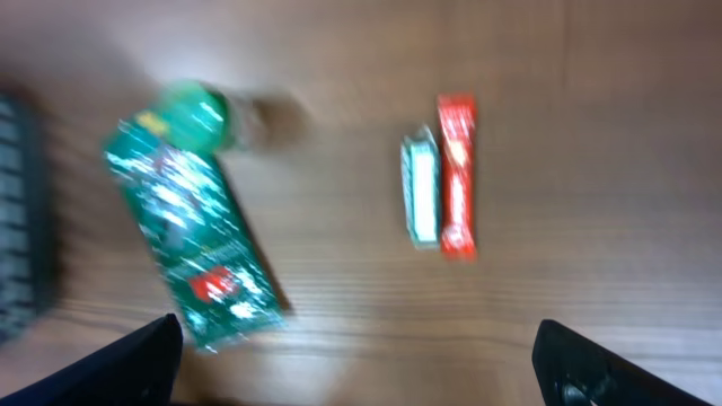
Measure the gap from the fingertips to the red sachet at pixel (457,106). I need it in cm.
30.0 centimetres.
